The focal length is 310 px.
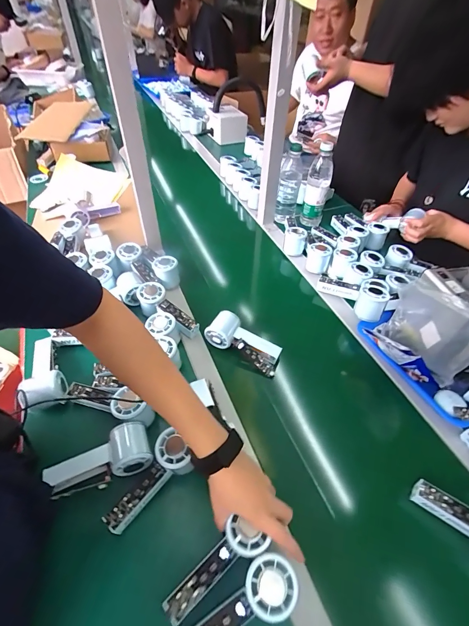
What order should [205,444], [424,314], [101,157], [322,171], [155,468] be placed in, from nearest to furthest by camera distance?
[205,444] → [155,468] → [424,314] → [322,171] → [101,157]

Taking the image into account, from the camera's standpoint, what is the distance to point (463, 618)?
1.455 meters

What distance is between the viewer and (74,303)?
0.310 meters

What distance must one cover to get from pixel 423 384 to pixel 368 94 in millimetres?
949

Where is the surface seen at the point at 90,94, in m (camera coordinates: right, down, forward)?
(-0.766, -1.160, 1.663)

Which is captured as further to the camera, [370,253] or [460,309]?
[370,253]

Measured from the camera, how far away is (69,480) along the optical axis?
452mm

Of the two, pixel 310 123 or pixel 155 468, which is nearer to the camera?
pixel 155 468

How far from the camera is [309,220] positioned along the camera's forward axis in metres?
0.917

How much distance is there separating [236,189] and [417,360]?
78.0 centimetres

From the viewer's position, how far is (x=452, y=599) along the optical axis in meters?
1.539

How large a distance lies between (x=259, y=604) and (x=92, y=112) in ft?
5.902

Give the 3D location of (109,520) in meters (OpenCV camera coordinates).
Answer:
(-0.163, 0.271, 0.408)

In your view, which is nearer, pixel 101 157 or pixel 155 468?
pixel 155 468

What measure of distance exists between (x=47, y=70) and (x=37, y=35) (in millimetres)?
472

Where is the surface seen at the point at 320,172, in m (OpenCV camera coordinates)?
(0.239, -0.389, 0.870)

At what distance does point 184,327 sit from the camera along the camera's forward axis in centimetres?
63.2

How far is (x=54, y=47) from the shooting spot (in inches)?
74.47

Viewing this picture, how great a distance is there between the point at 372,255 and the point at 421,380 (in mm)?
323

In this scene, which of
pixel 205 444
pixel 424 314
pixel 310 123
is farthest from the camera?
pixel 310 123

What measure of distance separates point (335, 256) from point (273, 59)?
0.427 metres

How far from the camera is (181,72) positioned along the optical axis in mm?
1852

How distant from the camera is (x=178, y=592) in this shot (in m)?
0.364
